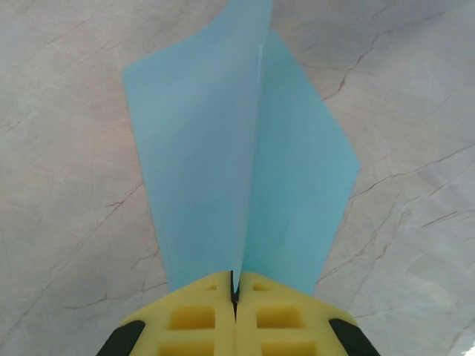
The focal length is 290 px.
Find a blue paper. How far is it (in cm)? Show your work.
Position in the image: (226, 181)
Edges: (143, 174), (340, 131)
Size in pixels = sqrt((340 - 143)^2 + (174 - 131)^2) = 202 px
Real size ≈ 9.6 cm
Distance from the camera = focal length * real size / size in pixels = 290 * 9.6 / 202 = 13.8 cm
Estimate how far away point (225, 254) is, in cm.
11.7
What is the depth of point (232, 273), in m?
0.089
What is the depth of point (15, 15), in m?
0.198
